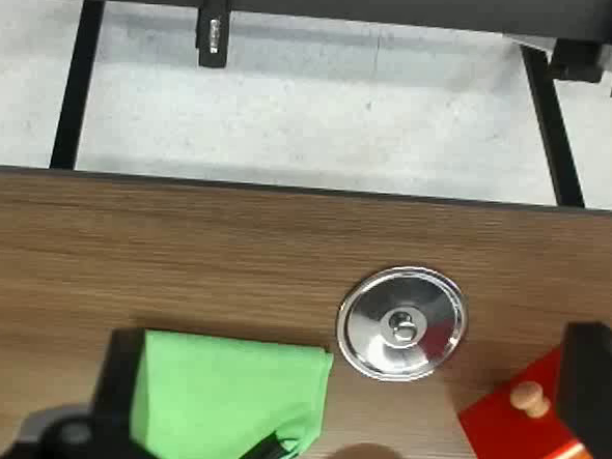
1. In a horizontally flipped copy of this photo, which side would the lid located at (400, 324) be on compared with the small knob located at (530, 400), right or left?
Right
2. Which has less clearance from the photo's bottom edge, the small knob located at (530, 400) or the lid located at (400, 324)?
The small knob
3. Imagine arms parked at each side of the frame. Which arm, right or left, would need to stretch more to reach the lid located at (400, 324)?
Left
4. Sharing only one half of the picture, right or left, which half would mostly show the small knob located at (530, 400)?
Right
5. In a top-to-bottom list of what's in the photo, would the lid located at (400, 324) be placed ahead of the small knob located at (530, 400)?
Yes
